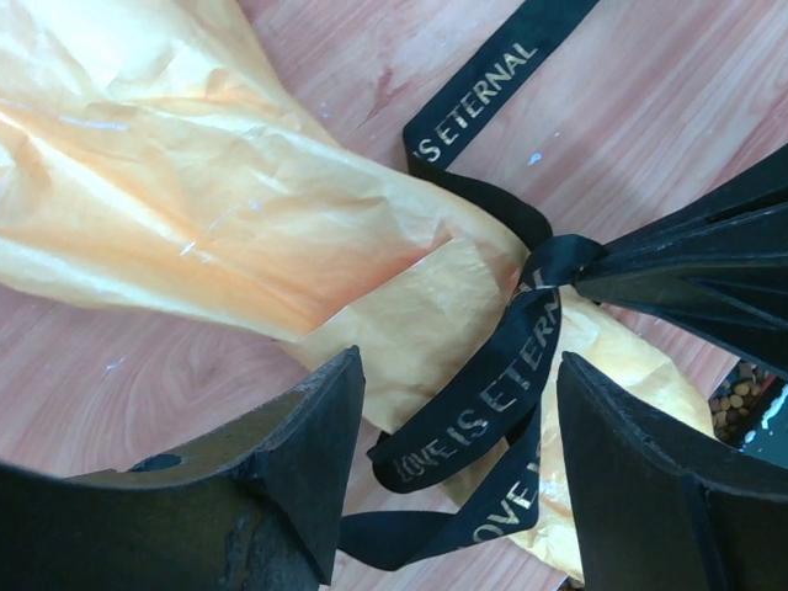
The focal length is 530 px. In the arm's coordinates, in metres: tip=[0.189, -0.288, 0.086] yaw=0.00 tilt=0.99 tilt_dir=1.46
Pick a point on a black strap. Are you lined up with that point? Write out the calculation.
Black strap: pixel (483, 411)
Spot straight below the gripper: (453, 361)
Gap right in the image ≈ 0.009 m
Gap up in the image ≈ -0.014 m
Image right, in the arm's axes = (cos(yaw), sin(yaw)) = (cos(0.00), sin(0.00)) = (1.000, 0.000)
Image up, in the arm's axes = (-sin(yaw), cos(yaw)) = (0.000, 1.000)
Move = gap right × image right + gap up × image up = 0.009 × (1.000, 0.000) + (-0.014) × (0.000, 1.000) = (0.009, -0.014) m
New position = tip + move = (0.189, -0.288) + (0.009, -0.014) = (0.198, -0.302) m
Distance to move = √(0.009² + (-0.014)²) = 0.017 m
Lined up (within 0.02 m)? 0.017 < 0.02, so yes
